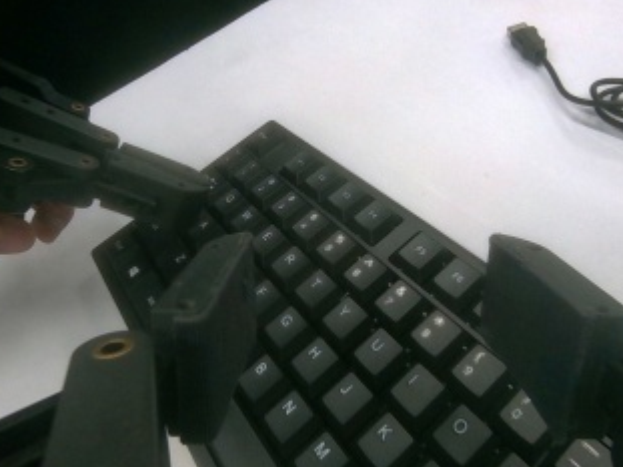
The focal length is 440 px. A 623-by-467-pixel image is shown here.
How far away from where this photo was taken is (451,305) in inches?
6.24

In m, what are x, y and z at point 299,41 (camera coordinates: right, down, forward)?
(-0.009, -0.159, 0.359)

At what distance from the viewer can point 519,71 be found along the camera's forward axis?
0.862 ft

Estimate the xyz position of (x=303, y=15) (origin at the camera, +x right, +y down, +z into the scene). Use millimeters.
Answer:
(-7, -195, 388)

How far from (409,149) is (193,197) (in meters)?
0.122

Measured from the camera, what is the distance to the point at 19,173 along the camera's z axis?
15.4cm

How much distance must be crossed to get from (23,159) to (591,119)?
0.859 feet

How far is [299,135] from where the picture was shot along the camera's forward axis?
0.280 metres

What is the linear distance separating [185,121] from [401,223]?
205 millimetres

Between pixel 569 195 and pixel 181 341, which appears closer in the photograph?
pixel 181 341

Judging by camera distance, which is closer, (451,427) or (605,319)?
(605,319)

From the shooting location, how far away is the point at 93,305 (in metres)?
0.234

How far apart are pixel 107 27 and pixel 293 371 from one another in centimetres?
40.0

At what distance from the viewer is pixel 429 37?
314mm

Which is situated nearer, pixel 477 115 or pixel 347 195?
pixel 347 195

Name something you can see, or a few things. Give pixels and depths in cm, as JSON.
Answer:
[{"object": "letter keys", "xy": [343, 313], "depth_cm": 16.7}]

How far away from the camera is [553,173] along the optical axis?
208 mm

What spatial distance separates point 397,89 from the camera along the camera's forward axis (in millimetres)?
284
